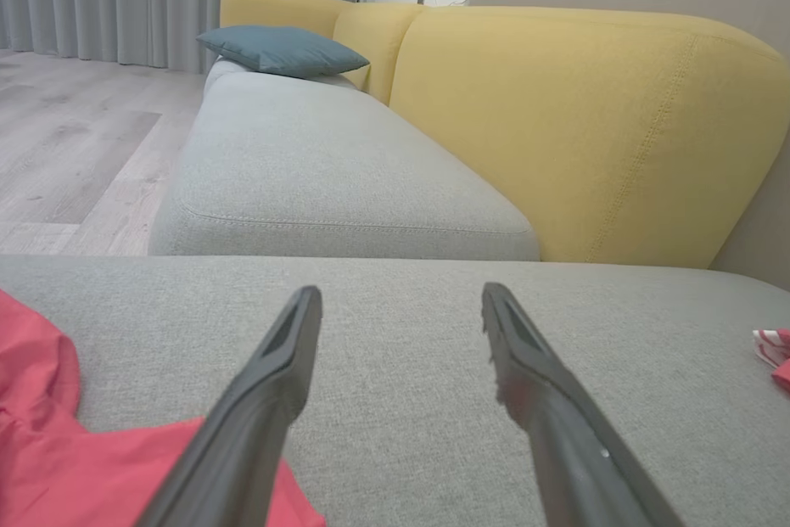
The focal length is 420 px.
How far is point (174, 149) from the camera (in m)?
1.586
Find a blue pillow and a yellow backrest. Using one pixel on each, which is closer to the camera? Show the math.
Blue pillow: at (287, 51), depth ≈ 143.8 cm
Yellow backrest: at (612, 110), depth ≈ 60.0 cm
Compare the depths: 60.0 < 143.8
Closer: yellow backrest
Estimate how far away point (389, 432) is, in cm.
21.1
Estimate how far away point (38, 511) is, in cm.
14.0
